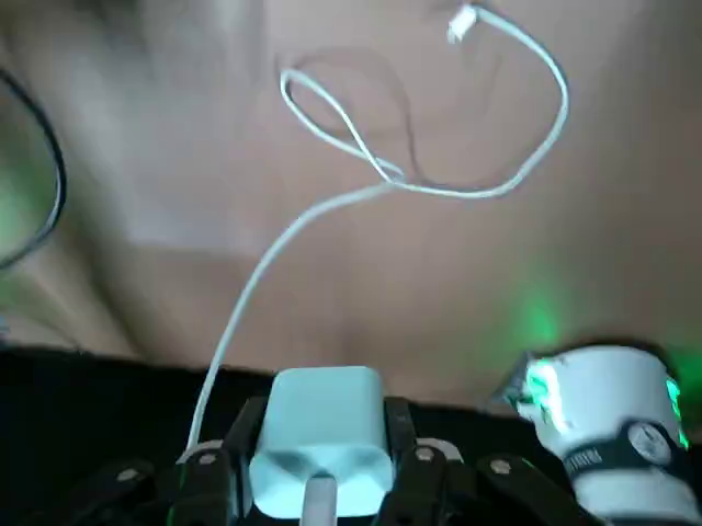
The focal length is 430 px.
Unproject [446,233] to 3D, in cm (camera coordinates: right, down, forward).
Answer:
(9.4, -3.1, 42.4)

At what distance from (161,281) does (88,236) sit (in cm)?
10.0

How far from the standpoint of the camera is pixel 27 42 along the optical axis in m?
0.336

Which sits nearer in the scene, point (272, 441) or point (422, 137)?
point (272, 441)

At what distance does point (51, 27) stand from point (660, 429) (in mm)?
688

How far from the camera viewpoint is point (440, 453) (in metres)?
0.106

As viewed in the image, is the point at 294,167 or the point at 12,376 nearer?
the point at 294,167

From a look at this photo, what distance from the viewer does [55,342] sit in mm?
747

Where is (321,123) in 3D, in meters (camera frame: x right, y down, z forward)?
(-0.025, -0.118, 0.352)

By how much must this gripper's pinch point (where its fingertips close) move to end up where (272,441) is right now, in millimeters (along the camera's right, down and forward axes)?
(-15, -3, -31)

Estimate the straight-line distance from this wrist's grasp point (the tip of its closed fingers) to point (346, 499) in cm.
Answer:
3.2

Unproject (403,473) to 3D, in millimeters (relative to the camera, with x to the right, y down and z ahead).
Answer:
(12, 49, 99)

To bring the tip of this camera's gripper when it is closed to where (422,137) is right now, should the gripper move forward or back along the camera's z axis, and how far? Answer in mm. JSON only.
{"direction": "forward", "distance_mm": 193}

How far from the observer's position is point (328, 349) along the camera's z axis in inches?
24.61

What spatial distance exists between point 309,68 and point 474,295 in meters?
0.304

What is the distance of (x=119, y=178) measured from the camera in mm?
430

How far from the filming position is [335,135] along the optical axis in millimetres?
358

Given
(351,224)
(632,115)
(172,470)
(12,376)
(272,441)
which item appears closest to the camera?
(172,470)

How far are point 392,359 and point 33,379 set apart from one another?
62.4 cm

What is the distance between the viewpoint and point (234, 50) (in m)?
0.317

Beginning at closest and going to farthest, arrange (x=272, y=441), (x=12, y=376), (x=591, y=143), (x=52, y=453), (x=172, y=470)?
(x=172, y=470)
(x=272, y=441)
(x=591, y=143)
(x=52, y=453)
(x=12, y=376)

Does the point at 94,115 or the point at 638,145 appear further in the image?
the point at 94,115

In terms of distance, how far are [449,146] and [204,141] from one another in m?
0.217

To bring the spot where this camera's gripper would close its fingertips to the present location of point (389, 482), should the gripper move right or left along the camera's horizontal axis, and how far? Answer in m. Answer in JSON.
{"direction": "right", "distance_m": 0.020}

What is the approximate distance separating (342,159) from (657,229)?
11.50 inches

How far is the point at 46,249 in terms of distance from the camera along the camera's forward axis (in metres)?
0.541

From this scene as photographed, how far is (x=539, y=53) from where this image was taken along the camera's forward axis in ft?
0.945
